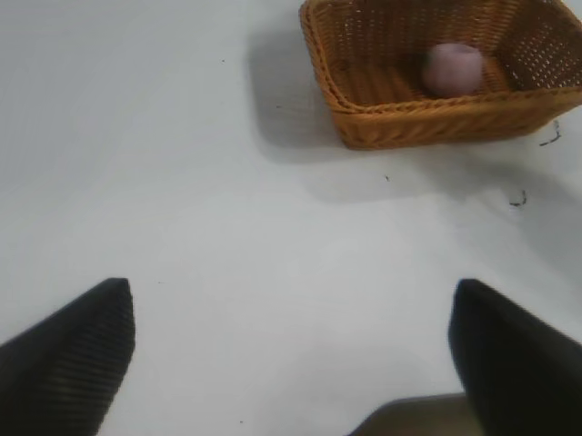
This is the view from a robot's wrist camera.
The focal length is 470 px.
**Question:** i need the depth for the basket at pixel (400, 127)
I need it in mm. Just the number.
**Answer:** 397

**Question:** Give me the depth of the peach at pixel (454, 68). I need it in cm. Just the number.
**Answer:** 44.7

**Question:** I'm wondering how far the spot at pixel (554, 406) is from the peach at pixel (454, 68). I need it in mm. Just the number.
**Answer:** 415

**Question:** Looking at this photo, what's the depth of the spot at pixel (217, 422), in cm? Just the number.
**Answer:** 30.0

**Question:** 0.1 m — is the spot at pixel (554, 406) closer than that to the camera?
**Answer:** Yes.

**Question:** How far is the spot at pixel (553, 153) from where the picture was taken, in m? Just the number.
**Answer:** 0.443

